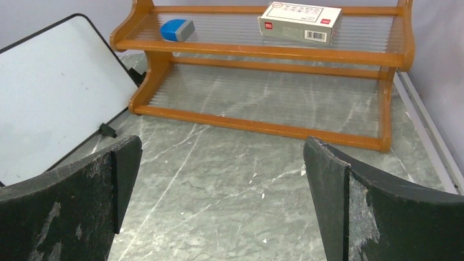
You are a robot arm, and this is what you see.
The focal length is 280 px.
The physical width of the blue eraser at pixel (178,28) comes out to 0.059 m.
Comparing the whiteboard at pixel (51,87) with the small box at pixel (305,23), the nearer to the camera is the small box.
